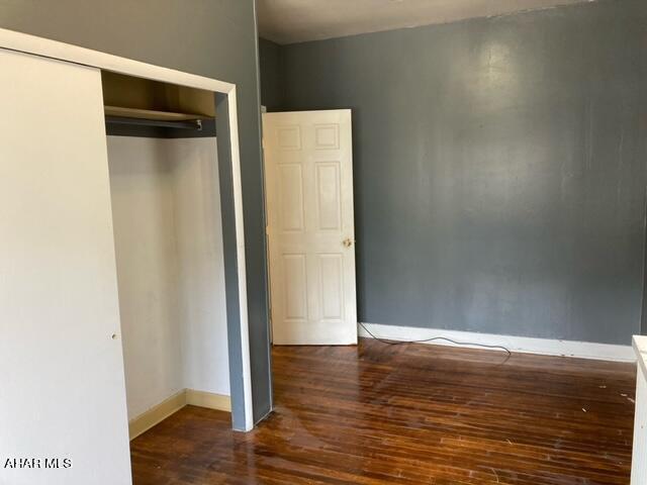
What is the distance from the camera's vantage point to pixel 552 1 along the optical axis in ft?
12.8

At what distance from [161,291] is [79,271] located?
1.35 m

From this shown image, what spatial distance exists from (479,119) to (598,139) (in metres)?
0.92

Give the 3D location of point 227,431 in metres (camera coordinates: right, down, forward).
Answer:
(-0.58, 1.15, 3.19)

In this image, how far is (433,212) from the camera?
4625 millimetres

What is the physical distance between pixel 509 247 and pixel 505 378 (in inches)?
43.9

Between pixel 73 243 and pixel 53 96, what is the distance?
537 mm

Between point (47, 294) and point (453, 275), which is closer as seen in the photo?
point (47, 294)

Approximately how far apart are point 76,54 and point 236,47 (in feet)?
3.86

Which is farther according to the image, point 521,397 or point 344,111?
point 344,111

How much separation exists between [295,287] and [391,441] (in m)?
2.01

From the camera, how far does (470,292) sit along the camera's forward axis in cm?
459

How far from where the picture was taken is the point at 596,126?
4.04 m

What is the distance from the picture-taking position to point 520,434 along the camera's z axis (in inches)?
121

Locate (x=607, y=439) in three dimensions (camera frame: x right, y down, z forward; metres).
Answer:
(1.62, 1.12, 2.99)

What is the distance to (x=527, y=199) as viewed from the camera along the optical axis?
430 centimetres

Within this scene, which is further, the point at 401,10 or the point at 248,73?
the point at 401,10

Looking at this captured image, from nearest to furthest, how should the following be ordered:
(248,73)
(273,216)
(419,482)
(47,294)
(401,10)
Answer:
1. (47,294)
2. (419,482)
3. (248,73)
4. (401,10)
5. (273,216)

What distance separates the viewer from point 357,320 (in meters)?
5.02

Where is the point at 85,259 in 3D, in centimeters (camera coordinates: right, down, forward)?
(-93, 6, 204)

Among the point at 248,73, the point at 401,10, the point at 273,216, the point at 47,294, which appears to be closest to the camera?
the point at 47,294

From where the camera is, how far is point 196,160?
3.25 metres

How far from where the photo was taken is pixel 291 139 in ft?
15.1
